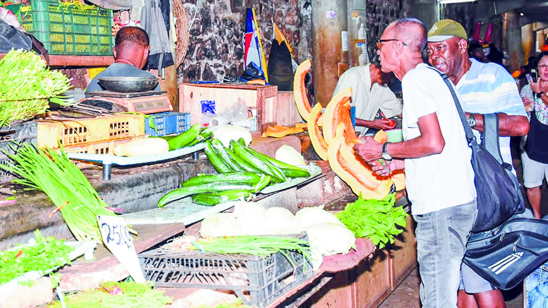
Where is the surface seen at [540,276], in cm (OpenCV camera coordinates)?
(192, 88, 407)

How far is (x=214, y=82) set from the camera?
5602mm

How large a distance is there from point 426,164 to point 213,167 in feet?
4.64

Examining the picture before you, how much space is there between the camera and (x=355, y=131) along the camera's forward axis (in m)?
5.26

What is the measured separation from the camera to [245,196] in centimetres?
334

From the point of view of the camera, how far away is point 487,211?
11.3 ft

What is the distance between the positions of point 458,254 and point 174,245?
5.78ft

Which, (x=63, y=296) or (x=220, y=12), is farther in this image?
(x=220, y=12)

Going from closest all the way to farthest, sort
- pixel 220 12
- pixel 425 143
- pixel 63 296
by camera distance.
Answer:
1. pixel 63 296
2. pixel 425 143
3. pixel 220 12

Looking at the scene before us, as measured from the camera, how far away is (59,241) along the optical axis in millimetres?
2363

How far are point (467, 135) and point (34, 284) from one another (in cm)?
249

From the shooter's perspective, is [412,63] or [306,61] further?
[306,61]

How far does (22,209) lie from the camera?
98.1 inches

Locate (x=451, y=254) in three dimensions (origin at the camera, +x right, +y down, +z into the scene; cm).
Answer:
(107, 60, 338)

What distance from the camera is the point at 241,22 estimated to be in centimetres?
834

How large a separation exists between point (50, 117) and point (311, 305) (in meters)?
2.05

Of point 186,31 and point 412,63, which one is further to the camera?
point 186,31

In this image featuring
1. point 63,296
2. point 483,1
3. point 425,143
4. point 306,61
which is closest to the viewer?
point 63,296

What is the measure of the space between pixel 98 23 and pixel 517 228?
13.1ft

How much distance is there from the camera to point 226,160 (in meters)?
3.72

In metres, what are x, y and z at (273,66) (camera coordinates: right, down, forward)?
(0.00, -1.39, 8.89)

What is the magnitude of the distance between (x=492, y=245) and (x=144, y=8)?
4.18 metres

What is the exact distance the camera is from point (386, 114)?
690 cm
